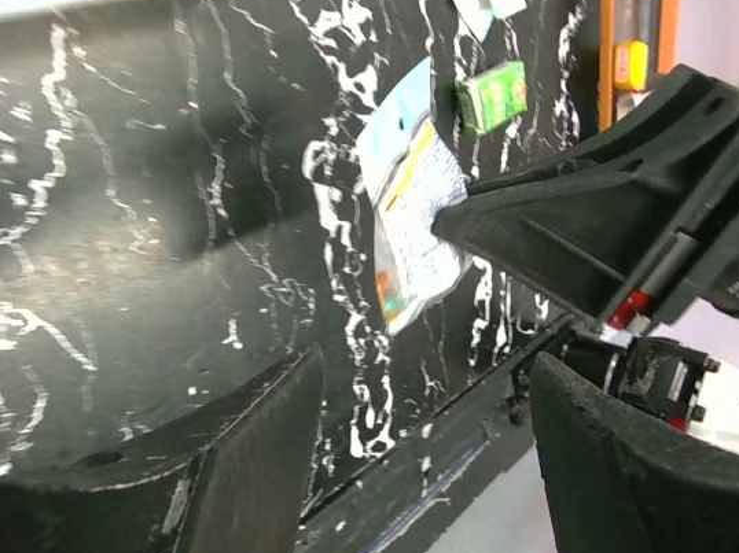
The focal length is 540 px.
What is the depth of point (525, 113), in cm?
43.1
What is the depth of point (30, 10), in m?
0.174
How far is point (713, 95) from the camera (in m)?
0.192
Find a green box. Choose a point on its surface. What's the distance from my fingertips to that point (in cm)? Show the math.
Where the fingertips would meet: at (423, 359), depth ≈ 14.9 cm
Green box: at (492, 95), depth ≈ 35.2 cm
Forward = object depth - fingertip depth = 35.2 - 14.9 = 20.3 cm
Right of the fingertips ≈ 4.3 cm
Down from the fingertips ≈ -14.7 cm
Straight-line distance = √(forward² + right² + down²) = √(20.3² + 4.3² + (-14.7)²) = 25.4 cm
